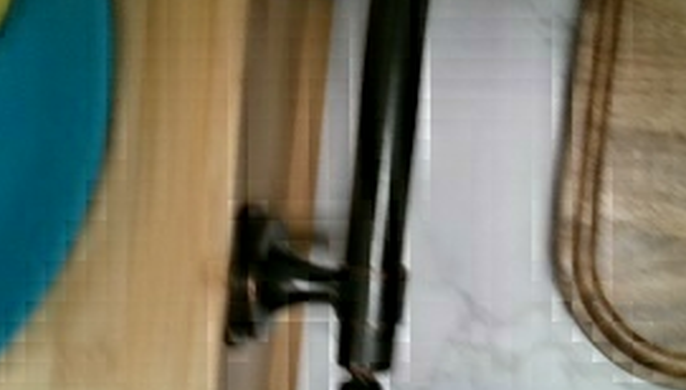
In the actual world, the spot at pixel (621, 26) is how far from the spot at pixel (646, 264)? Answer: 10.0 centimeters
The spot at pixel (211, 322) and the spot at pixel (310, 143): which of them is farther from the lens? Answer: the spot at pixel (310, 143)
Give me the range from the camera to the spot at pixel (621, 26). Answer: 32.1 centimeters
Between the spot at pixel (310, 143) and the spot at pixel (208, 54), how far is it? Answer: 12.1 centimeters
